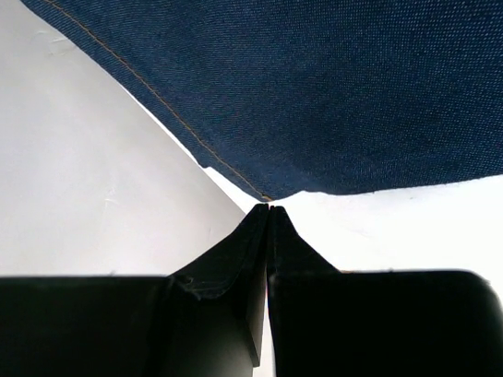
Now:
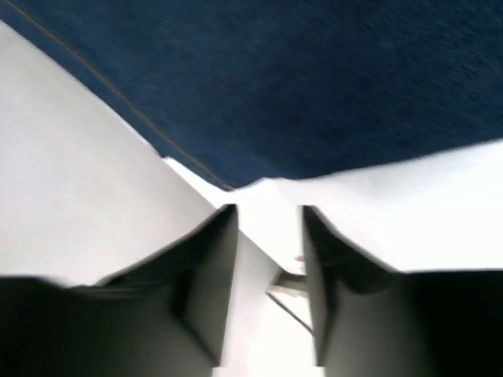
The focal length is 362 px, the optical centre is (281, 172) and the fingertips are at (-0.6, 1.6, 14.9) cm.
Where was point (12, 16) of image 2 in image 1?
[74, 31]
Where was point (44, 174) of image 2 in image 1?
[89, 178]
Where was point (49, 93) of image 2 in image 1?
[97, 102]
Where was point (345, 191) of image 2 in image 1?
[382, 206]
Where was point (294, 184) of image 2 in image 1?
[332, 199]
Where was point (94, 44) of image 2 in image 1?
[149, 60]
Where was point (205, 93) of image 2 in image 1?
[253, 109]
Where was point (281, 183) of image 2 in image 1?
[317, 197]
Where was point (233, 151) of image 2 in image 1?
[276, 165]
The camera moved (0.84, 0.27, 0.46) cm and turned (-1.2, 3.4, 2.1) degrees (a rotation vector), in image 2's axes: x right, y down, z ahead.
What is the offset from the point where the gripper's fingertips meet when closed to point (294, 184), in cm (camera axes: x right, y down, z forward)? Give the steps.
In image 1: (332, 199)
Lens distortion: small
Corrected for the turn = (332, 199) rotated by (1.2, -3.4, -2.1) degrees = (311, 190)
Shift in x = 311 - 294 = 17 px
Pixels from centre = 311 - 281 = 30 px
Depth = (focal length * move right - pixels from centre * move ahead) / shift = (362 * 0.84 - 30 * 0.46) / 17 = (304.08 - 13.8) / 17 = 290.28 / 17 = 17.1 cm
Right of the camera = (x - centre x) * depth / focal length = (294 - 281) * 17.1 / 362 = 0.6 cm
Down from the camera = (y - centre y) * depth / focal length = (184 - 172) * 17.1 / 362 = 0.6 cm
Offset = (right, down, depth) - fingertips = (0.6, 0.6, 17.1) - (-0.6, 1.6, 14.9) = (1.2, -1.0, 2.2) cm
Between the fingers? no
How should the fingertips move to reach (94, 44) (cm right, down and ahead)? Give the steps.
In image 1: (149, 60)
Lens distortion: small
Corrected for the turn = (149, 60) rotated by (1.2, -3.4, -2.1) degrees = (119, 54)
Shift in x = 119 - 94 = 25 px
Pixels from centre = 119 - 281 = -162 px
Depth = (focal length * move right - pixels from centre * move ahead) / shift = (362 * 0.84 - (-162) * 0.46) / 25 = (304.08 - (-74.52)) / 25 = 378.6 / 25 = 15.1 cm
Right of the camera = (x - centre x) * depth / focal length = (94 - 281) * 15.1 / 362 = -7.8 cm
Down from the camera = (y - centre y) * depth / focal length = (44 - 172) * 15.1 / 362 = -5.3 cm
Offset = (right, down, depth) - fingertips = (-7.8, -5.3, 15.1) - (-0.6, 1.6, 14.9) = (-7.2, -6.9, 0.2) cm
Between the fingers? no
